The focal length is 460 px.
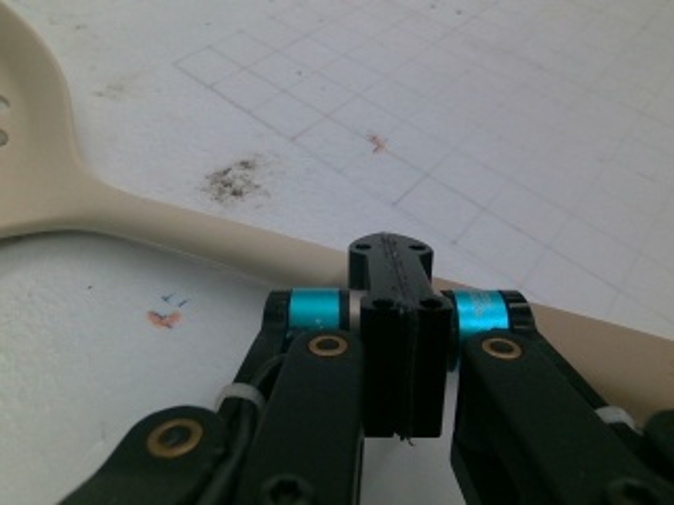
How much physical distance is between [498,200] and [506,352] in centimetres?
9.9

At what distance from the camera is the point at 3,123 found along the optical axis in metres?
0.149

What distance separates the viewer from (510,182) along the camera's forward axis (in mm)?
166

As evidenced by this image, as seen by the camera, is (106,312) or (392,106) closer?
(106,312)

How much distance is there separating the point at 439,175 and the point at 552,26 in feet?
0.461

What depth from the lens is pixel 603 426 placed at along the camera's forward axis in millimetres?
54

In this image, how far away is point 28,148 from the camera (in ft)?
0.485

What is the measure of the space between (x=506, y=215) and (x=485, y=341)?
0.095 m

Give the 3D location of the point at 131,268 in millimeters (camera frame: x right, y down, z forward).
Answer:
(-60, 5, 134)

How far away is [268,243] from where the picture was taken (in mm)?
113

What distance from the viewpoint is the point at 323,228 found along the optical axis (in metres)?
0.148

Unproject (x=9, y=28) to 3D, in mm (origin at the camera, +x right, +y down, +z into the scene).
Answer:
(-112, -77, 157)

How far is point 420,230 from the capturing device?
0.150 meters

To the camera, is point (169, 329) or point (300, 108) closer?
point (169, 329)

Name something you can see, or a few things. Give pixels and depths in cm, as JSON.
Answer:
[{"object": "slotted spoon", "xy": [24, 200], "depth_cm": 13.4}]

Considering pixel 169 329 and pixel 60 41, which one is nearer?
pixel 169 329

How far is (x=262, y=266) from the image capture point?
11.2 centimetres

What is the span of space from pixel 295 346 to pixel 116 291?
0.080 metres
